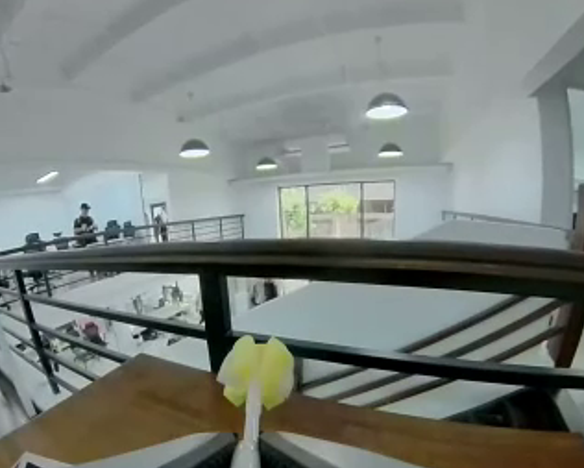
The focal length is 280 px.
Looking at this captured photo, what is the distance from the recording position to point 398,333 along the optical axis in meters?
1.962

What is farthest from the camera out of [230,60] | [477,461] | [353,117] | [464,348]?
[353,117]

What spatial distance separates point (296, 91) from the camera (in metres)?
5.330

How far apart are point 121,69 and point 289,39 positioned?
2.659 m

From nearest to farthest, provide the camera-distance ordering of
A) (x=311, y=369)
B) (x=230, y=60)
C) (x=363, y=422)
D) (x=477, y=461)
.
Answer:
1. (x=477, y=461)
2. (x=363, y=422)
3. (x=311, y=369)
4. (x=230, y=60)

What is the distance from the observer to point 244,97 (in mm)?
5473

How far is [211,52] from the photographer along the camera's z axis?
160.43 inches

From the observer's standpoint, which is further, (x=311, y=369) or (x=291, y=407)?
(x=311, y=369)

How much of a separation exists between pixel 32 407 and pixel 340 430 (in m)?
2.137

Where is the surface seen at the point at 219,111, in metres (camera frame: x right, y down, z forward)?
(-1.466, -2.638, 5.736)

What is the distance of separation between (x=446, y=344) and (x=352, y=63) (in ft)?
14.923

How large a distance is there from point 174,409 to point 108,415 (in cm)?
14.2

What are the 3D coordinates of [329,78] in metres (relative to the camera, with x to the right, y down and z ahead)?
(0.739, -2.845, 5.015)

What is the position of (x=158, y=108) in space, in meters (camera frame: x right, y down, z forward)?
(-2.592, -2.659, 5.178)

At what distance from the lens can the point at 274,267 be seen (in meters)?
0.561

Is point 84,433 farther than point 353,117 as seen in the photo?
No

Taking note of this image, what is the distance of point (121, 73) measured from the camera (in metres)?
3.928

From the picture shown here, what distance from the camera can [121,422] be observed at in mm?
379

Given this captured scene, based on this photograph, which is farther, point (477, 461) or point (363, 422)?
point (363, 422)

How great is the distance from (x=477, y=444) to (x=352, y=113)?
6.642m

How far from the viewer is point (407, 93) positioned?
5.247 meters

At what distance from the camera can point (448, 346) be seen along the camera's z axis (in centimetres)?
183.4

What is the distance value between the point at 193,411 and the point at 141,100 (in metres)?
5.943
